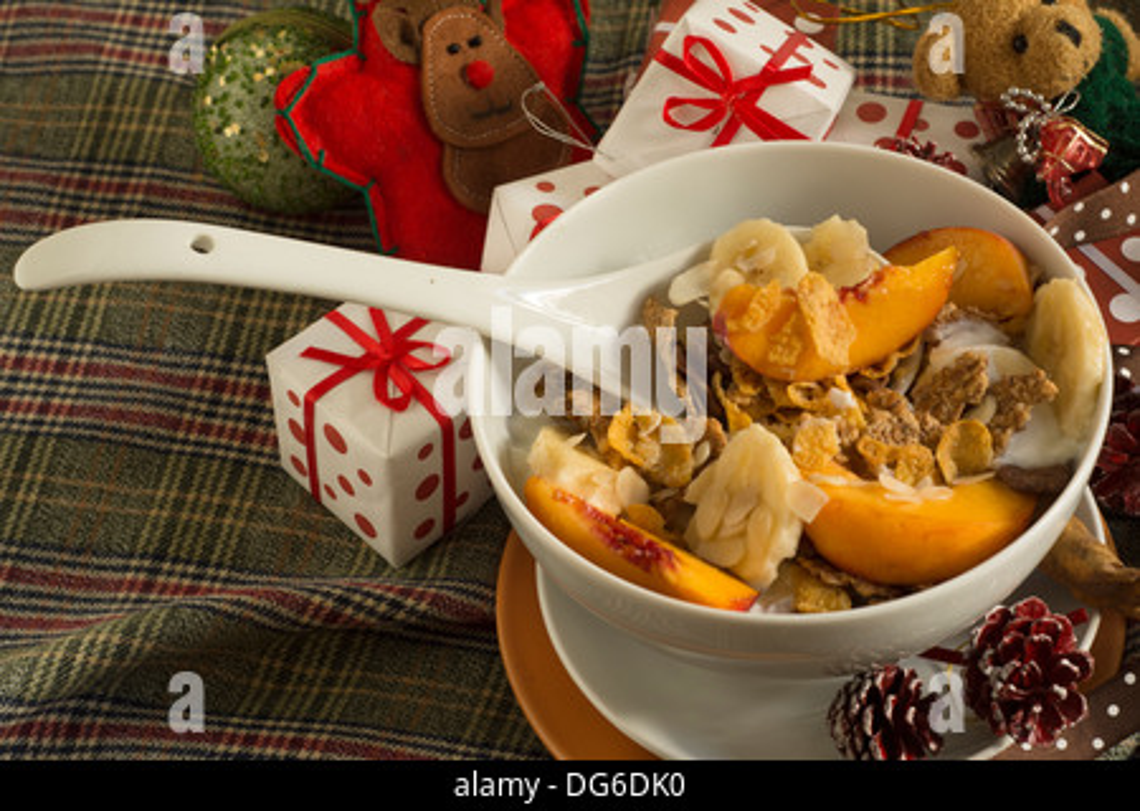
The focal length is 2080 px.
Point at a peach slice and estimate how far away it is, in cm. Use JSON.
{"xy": [860, 315], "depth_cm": 47.4}
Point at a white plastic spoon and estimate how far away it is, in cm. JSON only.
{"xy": [368, 282], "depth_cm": 46.8}
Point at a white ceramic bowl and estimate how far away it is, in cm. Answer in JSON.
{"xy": [700, 219], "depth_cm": 51.9}
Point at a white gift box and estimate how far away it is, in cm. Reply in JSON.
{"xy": [378, 427], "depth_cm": 52.5}
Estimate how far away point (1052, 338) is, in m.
0.473
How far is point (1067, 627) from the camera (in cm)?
46.5
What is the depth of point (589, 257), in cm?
51.1
